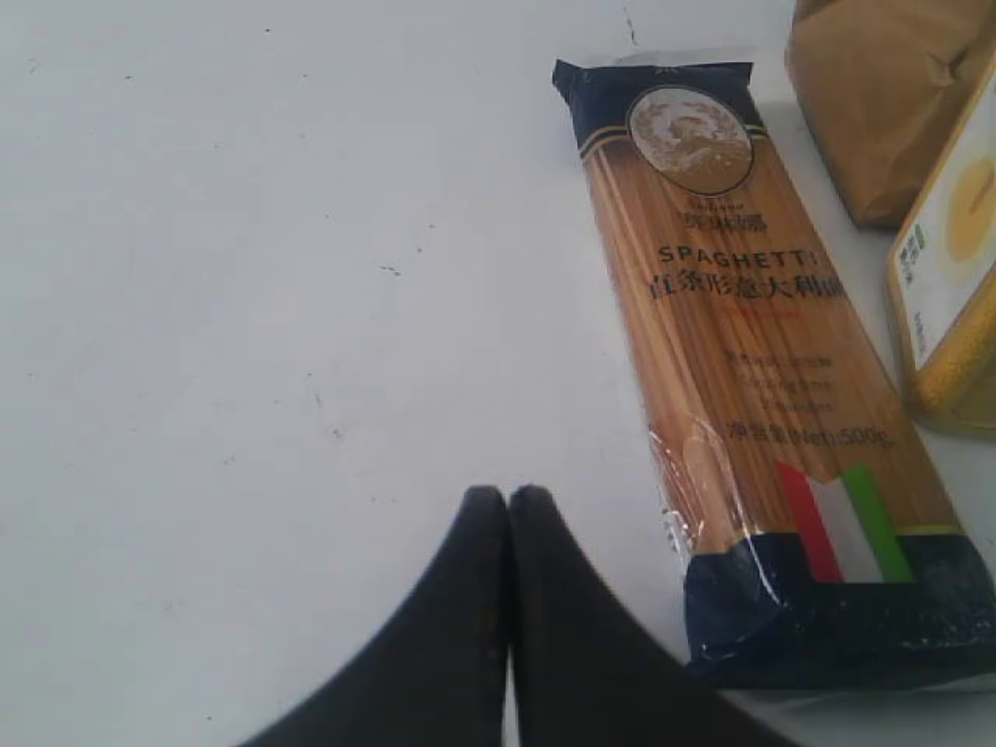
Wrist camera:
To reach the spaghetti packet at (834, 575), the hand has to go right.
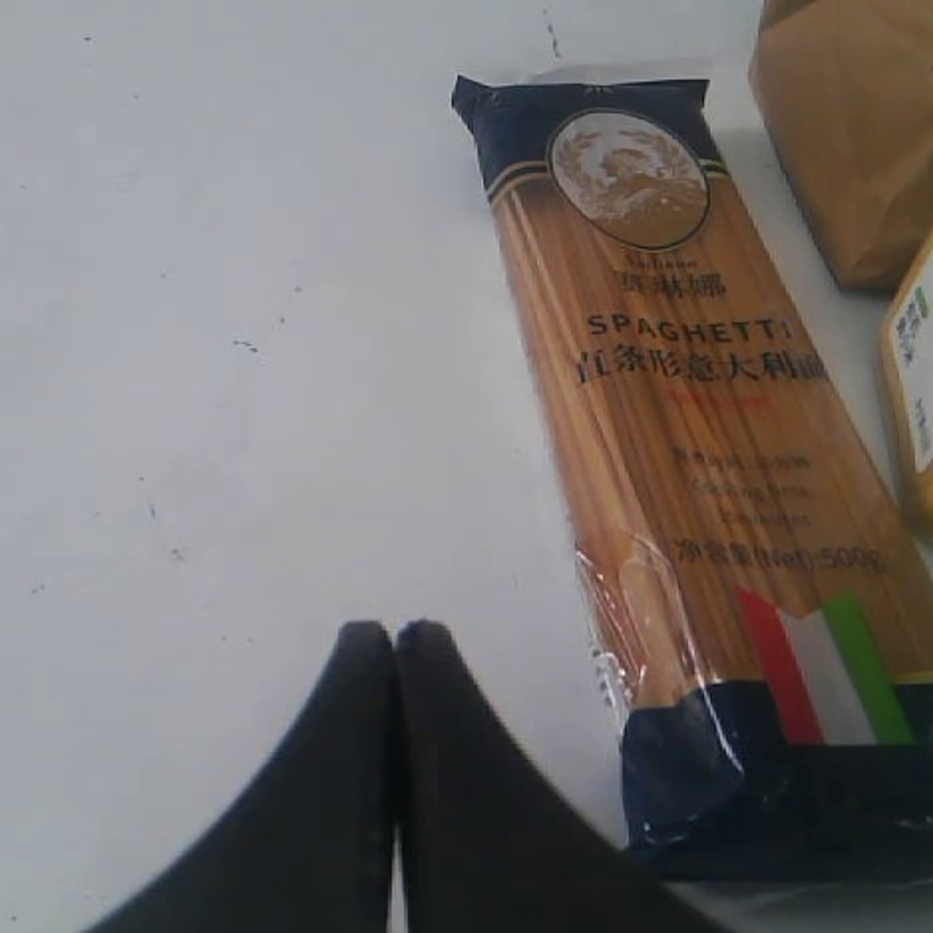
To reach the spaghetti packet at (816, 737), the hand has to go right.
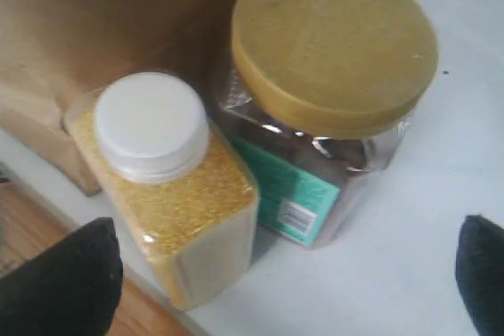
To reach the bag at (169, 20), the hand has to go left.
